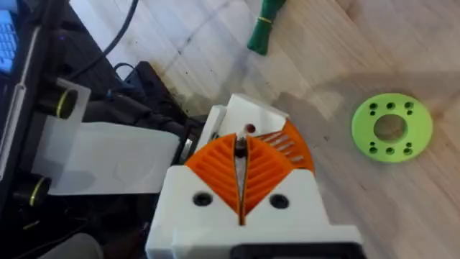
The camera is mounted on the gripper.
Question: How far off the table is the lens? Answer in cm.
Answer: Approx. 39.5 cm.

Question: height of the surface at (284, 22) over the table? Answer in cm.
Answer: Approx. 0.0 cm.

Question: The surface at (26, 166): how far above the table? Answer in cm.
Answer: Approx. 29.5 cm.

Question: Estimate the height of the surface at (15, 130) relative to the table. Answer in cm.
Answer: Approx. 30.4 cm.

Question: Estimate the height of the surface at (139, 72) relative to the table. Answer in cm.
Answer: Approx. 1.8 cm.

